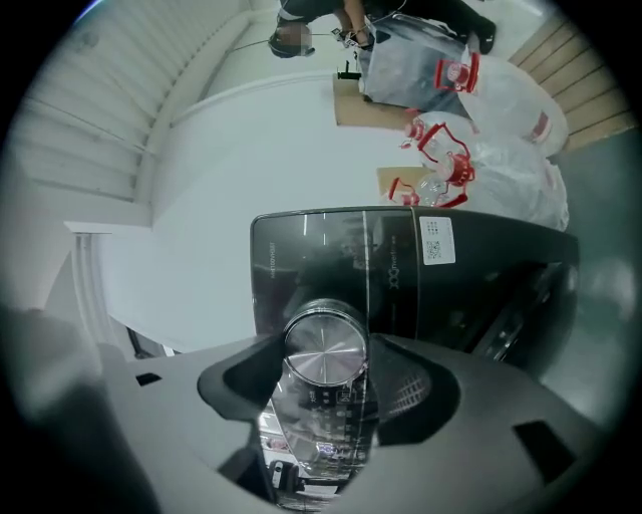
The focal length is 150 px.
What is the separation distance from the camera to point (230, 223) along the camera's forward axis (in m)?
0.95

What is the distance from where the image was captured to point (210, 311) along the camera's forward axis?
3.251 feet

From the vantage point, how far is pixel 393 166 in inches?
34.62

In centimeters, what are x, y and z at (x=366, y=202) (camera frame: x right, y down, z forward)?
(27.3, -35.6, 90.6)

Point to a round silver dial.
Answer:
(324, 345)

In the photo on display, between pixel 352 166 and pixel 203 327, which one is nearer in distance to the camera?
pixel 352 166

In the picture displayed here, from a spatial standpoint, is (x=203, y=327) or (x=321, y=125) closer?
(x=321, y=125)

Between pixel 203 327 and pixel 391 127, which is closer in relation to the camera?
pixel 391 127

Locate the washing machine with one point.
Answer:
(411,270)

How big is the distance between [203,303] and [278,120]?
1.53m

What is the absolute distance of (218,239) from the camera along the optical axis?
0.96 metres

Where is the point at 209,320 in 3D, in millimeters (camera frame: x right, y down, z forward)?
(-904, 491, 997)

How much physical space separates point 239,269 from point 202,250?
1.188 feet

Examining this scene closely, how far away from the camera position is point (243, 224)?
0.94 meters

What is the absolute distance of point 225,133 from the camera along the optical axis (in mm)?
923

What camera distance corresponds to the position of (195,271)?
97.8 cm

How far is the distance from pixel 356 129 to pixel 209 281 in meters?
1.54

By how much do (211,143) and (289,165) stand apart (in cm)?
80.5

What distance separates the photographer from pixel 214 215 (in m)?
0.95
